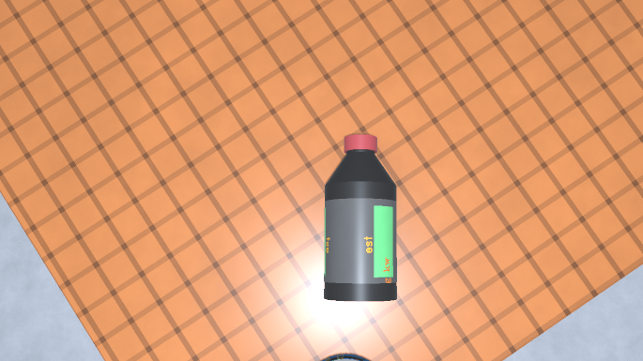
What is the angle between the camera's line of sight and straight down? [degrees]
8°.
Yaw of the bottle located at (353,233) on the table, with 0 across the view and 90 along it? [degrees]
90°.
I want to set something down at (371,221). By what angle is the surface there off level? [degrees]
14°.
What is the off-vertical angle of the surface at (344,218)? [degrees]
62°.
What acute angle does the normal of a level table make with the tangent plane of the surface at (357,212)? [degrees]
83°.
